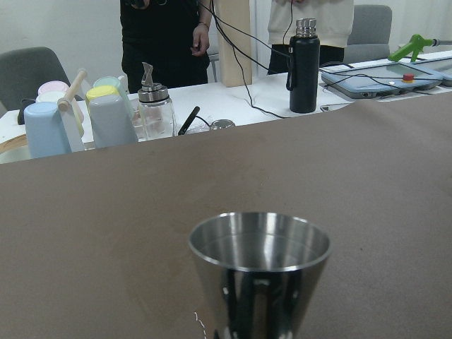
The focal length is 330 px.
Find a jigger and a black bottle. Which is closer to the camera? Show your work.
Jigger: at (259, 260), depth ~ 21.1 cm
Black bottle: at (305, 44), depth ~ 78.6 cm
Depths: 21.1 < 78.6
Answer: jigger
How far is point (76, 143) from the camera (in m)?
0.533
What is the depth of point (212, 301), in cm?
18.0
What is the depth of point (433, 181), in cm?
37.2
